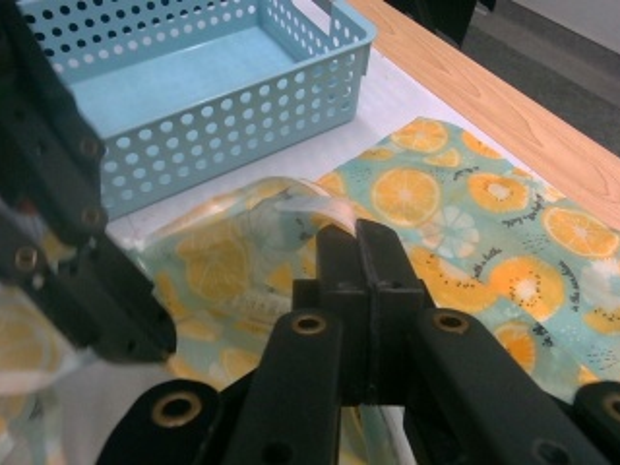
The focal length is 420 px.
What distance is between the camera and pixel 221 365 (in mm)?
232

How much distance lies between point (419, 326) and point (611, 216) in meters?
0.357

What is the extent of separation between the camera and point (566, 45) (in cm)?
150.4

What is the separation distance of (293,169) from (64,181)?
242 millimetres

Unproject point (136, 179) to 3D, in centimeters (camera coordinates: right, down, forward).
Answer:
(-12.6, -3.9, 30.8)

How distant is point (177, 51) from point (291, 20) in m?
0.130

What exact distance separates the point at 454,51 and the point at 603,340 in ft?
1.185

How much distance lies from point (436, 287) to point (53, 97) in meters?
0.217

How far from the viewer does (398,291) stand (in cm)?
7.9

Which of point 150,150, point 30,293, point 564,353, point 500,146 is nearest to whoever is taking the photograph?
point 30,293

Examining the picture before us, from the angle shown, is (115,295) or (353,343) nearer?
(353,343)

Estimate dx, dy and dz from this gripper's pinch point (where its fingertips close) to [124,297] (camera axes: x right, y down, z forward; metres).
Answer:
(-0.065, 0.013, 0.013)

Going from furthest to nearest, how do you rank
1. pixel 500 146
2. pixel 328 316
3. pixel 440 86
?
1. pixel 440 86
2. pixel 500 146
3. pixel 328 316

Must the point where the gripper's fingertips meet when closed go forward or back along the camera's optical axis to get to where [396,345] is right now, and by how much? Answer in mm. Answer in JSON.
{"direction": "back", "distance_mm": 33}

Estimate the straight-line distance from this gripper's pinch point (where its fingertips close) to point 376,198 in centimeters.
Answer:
20.8

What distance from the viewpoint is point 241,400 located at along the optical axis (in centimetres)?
6.4

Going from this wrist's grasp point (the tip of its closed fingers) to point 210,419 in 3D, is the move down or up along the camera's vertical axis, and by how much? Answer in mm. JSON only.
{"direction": "down", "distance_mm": 18}

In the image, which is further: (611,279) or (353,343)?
(611,279)

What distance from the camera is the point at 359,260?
9.4 centimetres

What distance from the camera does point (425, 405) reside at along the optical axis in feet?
0.234

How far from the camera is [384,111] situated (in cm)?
39.5

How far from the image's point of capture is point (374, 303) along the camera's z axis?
79 millimetres

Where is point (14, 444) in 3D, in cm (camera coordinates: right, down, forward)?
(-14.8, 10.6, 21.1)

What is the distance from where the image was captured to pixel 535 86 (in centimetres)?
141.6

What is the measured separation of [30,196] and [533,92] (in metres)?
1.589

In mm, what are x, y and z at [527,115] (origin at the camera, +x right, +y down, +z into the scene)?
(218, -117, 417)

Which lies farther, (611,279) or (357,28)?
(357,28)
